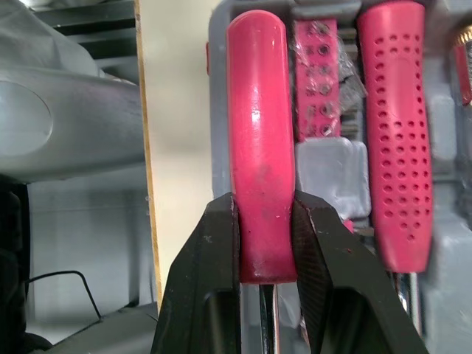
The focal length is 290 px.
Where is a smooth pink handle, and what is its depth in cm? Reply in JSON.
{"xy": [261, 134], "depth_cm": 8.9}
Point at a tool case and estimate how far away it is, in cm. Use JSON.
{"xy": [332, 165], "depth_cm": 10.8}
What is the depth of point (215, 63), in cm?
11.4
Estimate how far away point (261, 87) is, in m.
0.091
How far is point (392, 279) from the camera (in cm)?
11.1
